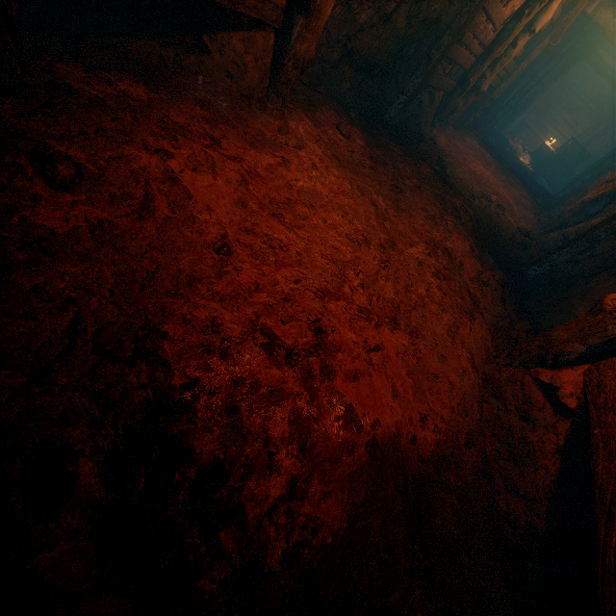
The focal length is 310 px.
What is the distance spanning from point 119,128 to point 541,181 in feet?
58.9

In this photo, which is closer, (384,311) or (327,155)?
(384,311)

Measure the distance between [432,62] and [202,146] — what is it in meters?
5.30

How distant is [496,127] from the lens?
15164mm

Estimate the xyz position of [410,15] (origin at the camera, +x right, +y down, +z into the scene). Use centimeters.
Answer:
(170, -483, 509)

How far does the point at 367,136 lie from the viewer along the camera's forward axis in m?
5.19

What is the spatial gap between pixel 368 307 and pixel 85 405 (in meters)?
2.22

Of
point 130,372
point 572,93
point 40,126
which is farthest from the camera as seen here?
point 572,93

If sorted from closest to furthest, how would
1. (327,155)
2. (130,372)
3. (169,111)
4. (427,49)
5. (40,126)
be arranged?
(130,372)
(40,126)
(169,111)
(327,155)
(427,49)

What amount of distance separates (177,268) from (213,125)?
1.95 m

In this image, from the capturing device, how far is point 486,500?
2.48 m

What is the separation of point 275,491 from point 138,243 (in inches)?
66.0

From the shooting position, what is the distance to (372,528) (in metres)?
1.83

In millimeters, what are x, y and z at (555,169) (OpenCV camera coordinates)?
(13001, -7245, 16156)

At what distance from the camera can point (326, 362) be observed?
2.16 meters

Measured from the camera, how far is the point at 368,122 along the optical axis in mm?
5863

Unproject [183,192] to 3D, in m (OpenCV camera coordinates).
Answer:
(-0.95, -0.89, 2.36)

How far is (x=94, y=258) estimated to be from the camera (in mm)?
1787

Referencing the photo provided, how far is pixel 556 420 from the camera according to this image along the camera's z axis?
102 inches

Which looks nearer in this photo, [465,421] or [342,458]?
[342,458]

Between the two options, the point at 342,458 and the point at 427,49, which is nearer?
the point at 342,458

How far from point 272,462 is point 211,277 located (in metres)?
1.27

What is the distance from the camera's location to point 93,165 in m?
2.02
